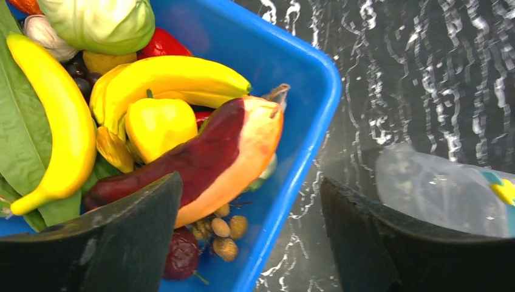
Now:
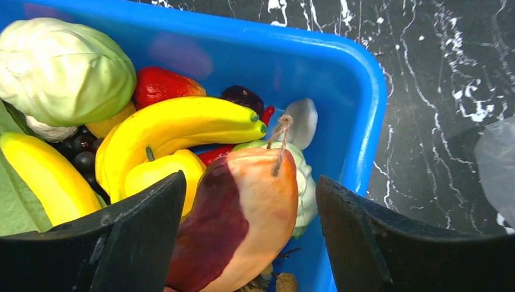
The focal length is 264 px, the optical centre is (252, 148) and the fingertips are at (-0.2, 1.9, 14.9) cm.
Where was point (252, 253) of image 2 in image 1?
[231, 181]
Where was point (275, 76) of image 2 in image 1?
[257, 70]
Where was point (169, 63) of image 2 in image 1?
[177, 31]
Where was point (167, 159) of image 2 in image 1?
[170, 101]
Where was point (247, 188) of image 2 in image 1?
[250, 123]
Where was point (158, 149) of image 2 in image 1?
[156, 95]
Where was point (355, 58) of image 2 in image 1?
[327, 69]
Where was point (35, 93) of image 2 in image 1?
[83, 7]
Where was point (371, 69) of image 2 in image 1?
[334, 79]
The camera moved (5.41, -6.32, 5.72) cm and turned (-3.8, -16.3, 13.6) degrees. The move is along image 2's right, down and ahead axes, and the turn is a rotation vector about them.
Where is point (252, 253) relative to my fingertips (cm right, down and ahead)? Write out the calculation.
In image 1: (231, 181)
Lens distortion: small
Corrected for the turn = (231, 181) rotated by (3.8, 16.3, -13.6) degrees = (313, 159)
Disparity in y = 159 - 253 = -94 px
Pixels from centre = 159 - 148 = 11 px
Depth = (focal length * move down - pixels from centre * move ahead) / disparity = (264 * (-6.32) - 11 * 5.72) / (-94) = (-1668.48 - 62.92) / (-94) = -1731.4 / (-94) = 18.4 cm
Right of the camera = (x - centre x) * depth / focal length = (252 - 252) * 18.4 / 264 = 0.0 cm
Down from the camera = (y - centre y) * depth / focal length = (253 - 148) * 18.4 / 264 = 7.3 cm
From the fingertips = (right, down, depth) - fingertips = (0.0, 7.3, 18.4) - (-0.2, 1.9, 14.9) = (0.2, 5.4, 3.5) cm
Between the fingers? no
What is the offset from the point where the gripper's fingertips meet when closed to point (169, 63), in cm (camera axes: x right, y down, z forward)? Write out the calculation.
In image 1: (177, 31)
Lens distortion: small
Corrected for the turn = (177, 31) rotated by (3.8, 16.3, -13.6) degrees = (226, 28)
Disparity in x = 226 - 169 = 57 px
Pixels from centre = 226 - 252 = -26 px
Depth = (focal length * move right - pixels from centre * move ahead) / disparity = (264 * 5.41 - (-26) * 5.72) / 57 = (1428.24 - (-148.72)) / 57 = 1576.96 / 57 = 27.7 cm
Right of the camera = (x - centre x) * depth / focal length = (169 - 252) * 27.7 / 264 = -8.7 cm
Down from the camera = (y - centre y) * depth / focal length = (63 - 148) * 27.7 / 264 = -8.9 cm
From the fingertips = (right, down, depth) - fingertips = (-8.7, -8.9, 27.7) - (-0.2, 1.9, 14.9) = (-8.5, -10.8, 12.8) cm
Between the fingers? no
